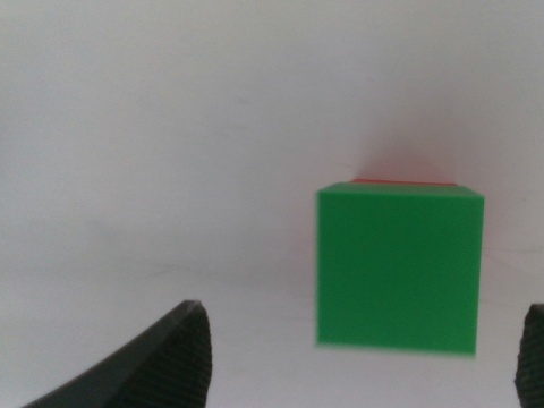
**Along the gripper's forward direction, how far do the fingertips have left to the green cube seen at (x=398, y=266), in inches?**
Looks like 1.1 inches.

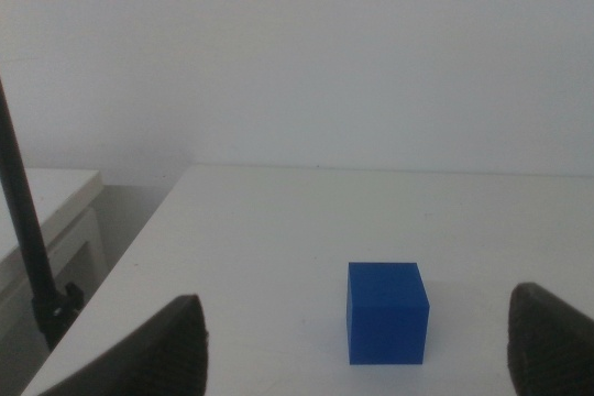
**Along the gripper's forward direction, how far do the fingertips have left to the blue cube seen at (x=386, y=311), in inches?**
Looks like 6.7 inches.

